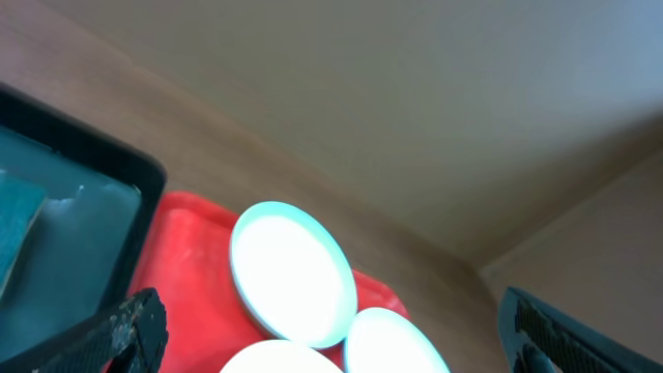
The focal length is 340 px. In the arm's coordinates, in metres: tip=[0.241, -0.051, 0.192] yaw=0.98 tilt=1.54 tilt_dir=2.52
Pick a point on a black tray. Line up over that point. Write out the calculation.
Black tray: pixel (28, 118)
Going straight down, the gripper lands: below the image
Gap right in the image ≈ -0.190 m
Gap up in the image ≈ 0.213 m
Image right, in the arm's axes = (cos(yaw), sin(yaw)) = (cos(0.98), sin(0.98)) = (0.557, 0.830)
Image up, in the arm's axes = (-sin(yaw), cos(yaw)) = (-0.830, 0.557)
Move = gap right × image right + gap up × image up = -0.190 × (0.557, 0.830) + 0.213 × (-0.830, 0.557) = (-0.283, -0.039) m
Target = tip + move = (0.241, -0.051) + (-0.283, -0.039) = (-0.042, -0.090) m
Distance to move = √((-0.283)² + (-0.039)²) = 0.286 m
Lined up before moving (within 0.02 m)? 0.286 ≥ 0.02, so no
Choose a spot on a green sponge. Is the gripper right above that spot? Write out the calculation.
Green sponge: pixel (22, 193)
Going straight down, the gripper lands: below the image
Gap right in the image ≈ -0.137 m
Gap up in the image ≈ 0.137 m
Image right, in the arm's axes = (cos(yaw), sin(yaw)) = (cos(0.98), sin(0.98)) = (0.557, 0.830)
Image up, in the arm's axes = (-sin(yaw), cos(yaw)) = (-0.830, 0.557)
Move = gap right × image right + gap up × image up = -0.137 × (0.557, 0.830) + 0.137 × (-0.830, 0.557) = (-0.190, -0.037) m
Target = tip + move = (0.241, -0.051) + (-0.190, -0.037) = (0.051, -0.088) m
Distance to move = √((-0.190)² + (-0.037)²) = 0.194 m
Lined up (within 0.02 m)? 0.194 ≥ 0.02, so no
